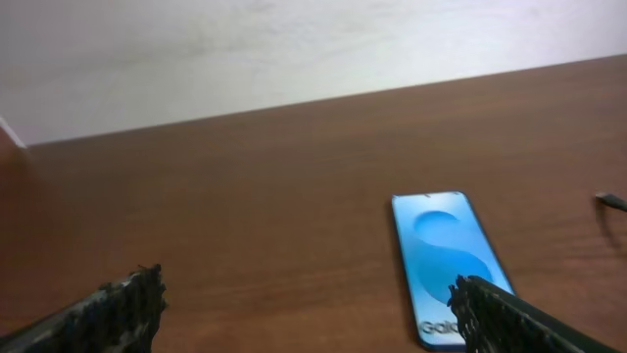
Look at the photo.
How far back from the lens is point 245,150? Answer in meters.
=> roughly 0.479 m
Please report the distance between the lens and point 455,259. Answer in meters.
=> roughly 0.267 m
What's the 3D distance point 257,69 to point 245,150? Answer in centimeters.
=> roughly 16.9 cm
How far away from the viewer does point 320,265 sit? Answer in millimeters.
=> roughly 285 mm
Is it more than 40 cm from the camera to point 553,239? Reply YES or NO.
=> NO
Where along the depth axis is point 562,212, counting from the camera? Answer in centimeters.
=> roughly 29.4 cm
